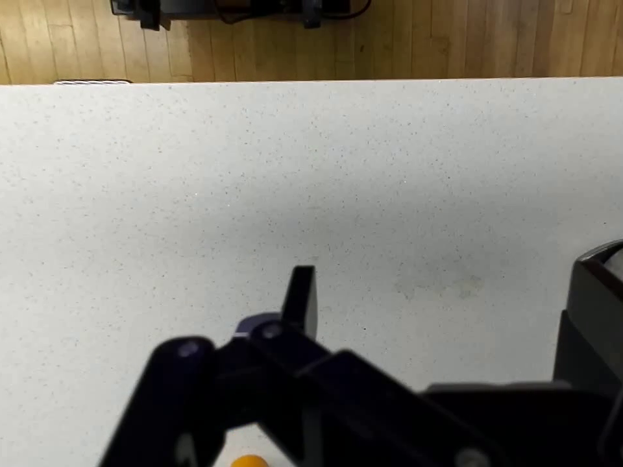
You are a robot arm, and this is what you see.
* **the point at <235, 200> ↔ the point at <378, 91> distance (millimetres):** 227
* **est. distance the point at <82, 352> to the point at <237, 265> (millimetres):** 231
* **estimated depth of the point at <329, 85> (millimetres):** 587
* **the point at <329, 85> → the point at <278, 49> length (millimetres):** 789
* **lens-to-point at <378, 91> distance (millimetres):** 593
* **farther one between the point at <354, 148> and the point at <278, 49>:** point at <278, 49>
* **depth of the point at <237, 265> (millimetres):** 641
